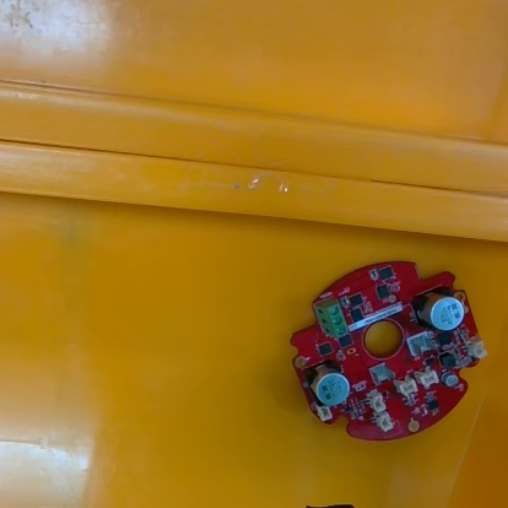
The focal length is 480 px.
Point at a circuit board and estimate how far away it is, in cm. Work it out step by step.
Position in the image: (385, 350)
Endpoints: (300, 381), (473, 320)
Size in the image = √((473 - 300)² + (381 - 320)²) = 183 px
True size ≈ 8.9 cm
Distance = focal length × true size / size in the image = 480 × 8.9 / 183 = 23.3 cm
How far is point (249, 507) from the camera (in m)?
0.28
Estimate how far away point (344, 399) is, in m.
0.23
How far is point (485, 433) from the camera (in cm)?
26.1
